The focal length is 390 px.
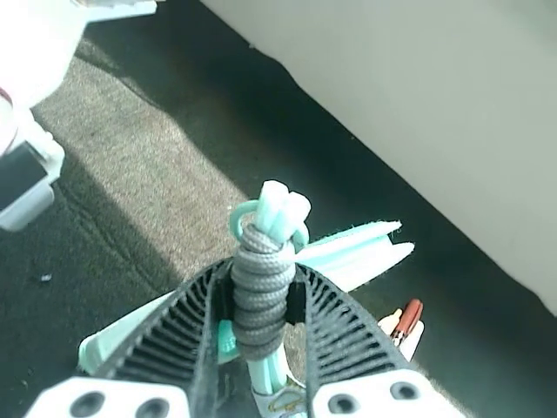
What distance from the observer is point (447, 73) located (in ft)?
1.239

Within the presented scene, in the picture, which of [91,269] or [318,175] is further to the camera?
[318,175]

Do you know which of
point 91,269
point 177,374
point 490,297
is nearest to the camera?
point 177,374

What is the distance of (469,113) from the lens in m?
0.386

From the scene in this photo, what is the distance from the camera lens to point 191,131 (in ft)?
1.313

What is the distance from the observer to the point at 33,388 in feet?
0.913

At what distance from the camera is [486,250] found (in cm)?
45.8

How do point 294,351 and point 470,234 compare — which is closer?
point 294,351

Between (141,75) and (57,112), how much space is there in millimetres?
90

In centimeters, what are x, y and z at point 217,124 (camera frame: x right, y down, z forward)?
(-7.5, -9.0, 41.2)

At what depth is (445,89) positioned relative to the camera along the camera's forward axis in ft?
1.273

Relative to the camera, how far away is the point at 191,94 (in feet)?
1.371

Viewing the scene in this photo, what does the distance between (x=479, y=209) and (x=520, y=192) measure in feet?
0.154

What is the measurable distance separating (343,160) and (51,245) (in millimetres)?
293

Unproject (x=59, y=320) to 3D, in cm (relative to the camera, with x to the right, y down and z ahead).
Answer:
(-17.5, 8.5, 30.1)

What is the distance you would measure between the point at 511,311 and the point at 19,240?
1.515ft

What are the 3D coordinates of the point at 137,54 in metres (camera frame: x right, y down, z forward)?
(-0.160, -0.165, 0.419)

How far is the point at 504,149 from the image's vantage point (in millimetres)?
383

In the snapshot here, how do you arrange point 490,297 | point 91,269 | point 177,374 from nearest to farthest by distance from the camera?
point 177,374, point 91,269, point 490,297

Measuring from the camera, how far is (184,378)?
81mm

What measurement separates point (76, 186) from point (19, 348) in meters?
0.136

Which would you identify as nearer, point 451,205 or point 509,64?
point 509,64

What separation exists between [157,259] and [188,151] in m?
0.114
